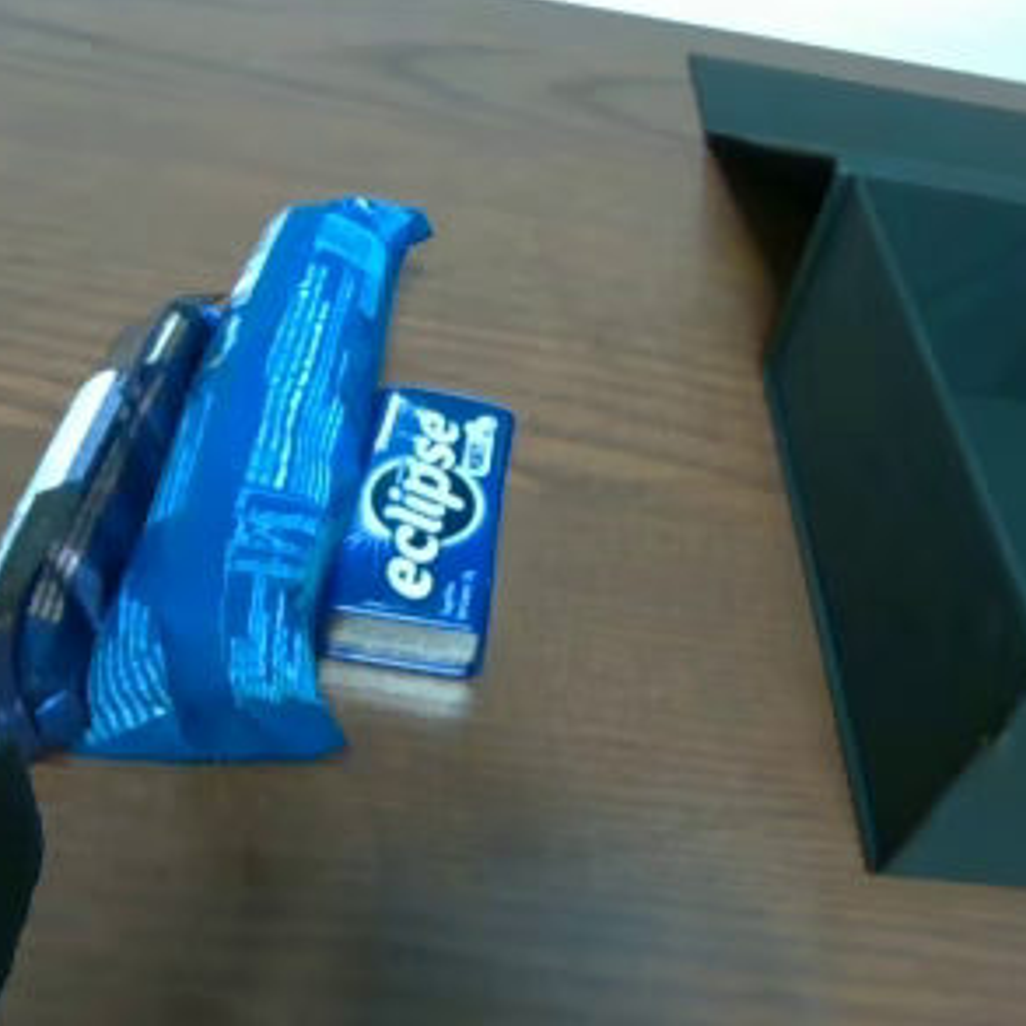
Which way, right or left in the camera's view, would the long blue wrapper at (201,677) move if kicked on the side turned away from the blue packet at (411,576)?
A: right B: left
A
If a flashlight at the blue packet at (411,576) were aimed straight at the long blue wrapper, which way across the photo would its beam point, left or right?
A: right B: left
B
